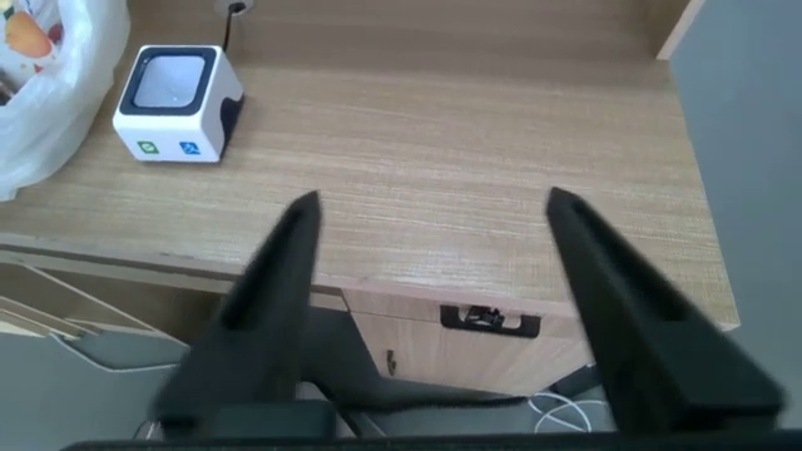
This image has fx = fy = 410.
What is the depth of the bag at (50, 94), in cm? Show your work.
Real span ≈ 7.4 cm
Edge pixels: (27, 81), (93, 117)
Span in pixels = √((93 - 27)² + (117 - 81)²) = 75 px
Depth = focal length × real span / span in pixels = 410 × 7.4 / 75 = 40.5 cm
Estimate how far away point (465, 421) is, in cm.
98.0
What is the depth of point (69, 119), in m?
0.422
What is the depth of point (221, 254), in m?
0.383
